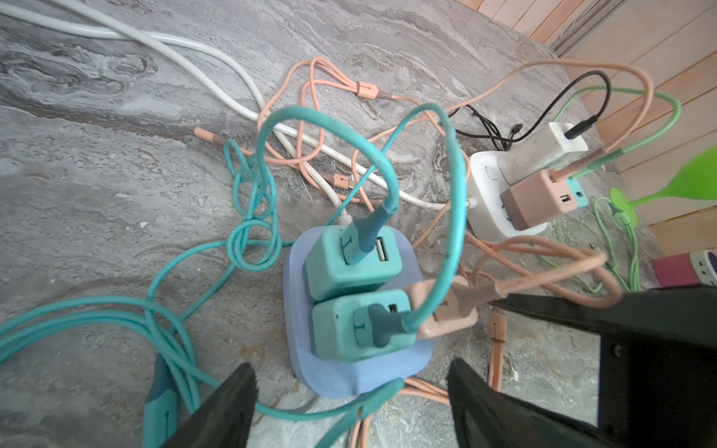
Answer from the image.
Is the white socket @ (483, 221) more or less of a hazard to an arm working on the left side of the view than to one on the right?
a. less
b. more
a
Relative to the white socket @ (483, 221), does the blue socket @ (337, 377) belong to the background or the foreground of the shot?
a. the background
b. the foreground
b
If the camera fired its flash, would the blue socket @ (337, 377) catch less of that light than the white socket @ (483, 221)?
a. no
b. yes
a
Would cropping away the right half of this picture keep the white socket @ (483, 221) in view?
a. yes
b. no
b
